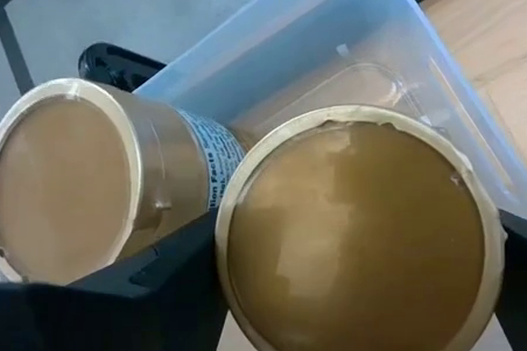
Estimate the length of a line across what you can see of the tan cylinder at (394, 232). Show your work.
True size ~ 5.9 cm
Opposite edges: (216, 232), (503, 232)
Apparent size = 503 - 216 = 287 px
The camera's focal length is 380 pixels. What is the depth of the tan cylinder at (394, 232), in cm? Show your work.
Distance from the camera = focal length * true size / apparent size = 380 * 5.9 / 287 = 7.8 cm
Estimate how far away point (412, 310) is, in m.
0.07
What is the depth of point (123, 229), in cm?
9.2
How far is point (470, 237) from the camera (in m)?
0.07
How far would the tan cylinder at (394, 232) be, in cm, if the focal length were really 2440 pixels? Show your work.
Distance from the camera = focal length * true size / apparent size = 2440 * 5.9 / 287 = 50.2 cm
